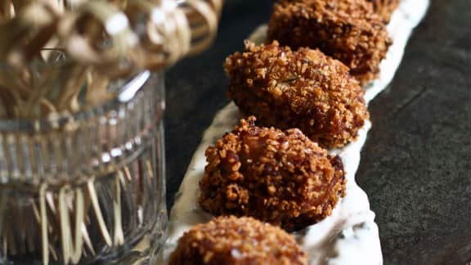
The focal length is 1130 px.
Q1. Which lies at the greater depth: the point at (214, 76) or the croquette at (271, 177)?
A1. The point at (214, 76)

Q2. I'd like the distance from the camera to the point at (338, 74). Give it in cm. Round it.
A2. 43 centimeters

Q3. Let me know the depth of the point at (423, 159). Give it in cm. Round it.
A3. 45 centimeters

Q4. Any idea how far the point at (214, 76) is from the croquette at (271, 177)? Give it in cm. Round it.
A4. 13 centimeters

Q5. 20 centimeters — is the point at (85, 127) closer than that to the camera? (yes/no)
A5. No

